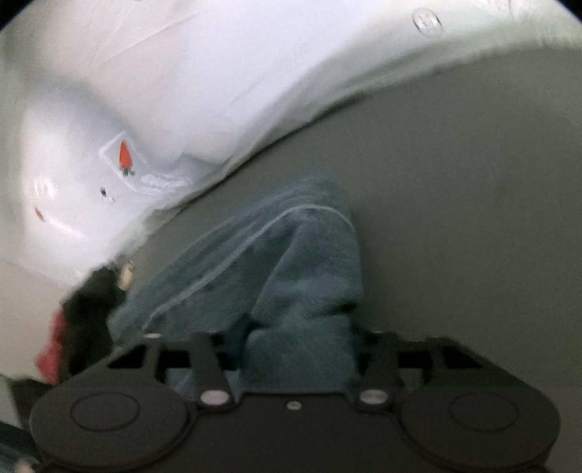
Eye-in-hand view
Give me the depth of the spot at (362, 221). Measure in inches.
About 8.3 inches.
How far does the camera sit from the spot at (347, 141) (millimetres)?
About 267 millimetres.
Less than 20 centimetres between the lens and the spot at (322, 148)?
Nope.
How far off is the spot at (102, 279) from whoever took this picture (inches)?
About 23.1 inches.
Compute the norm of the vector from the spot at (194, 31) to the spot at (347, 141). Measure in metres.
About 0.206 metres.
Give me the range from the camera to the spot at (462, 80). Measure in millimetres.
About 194 millimetres.
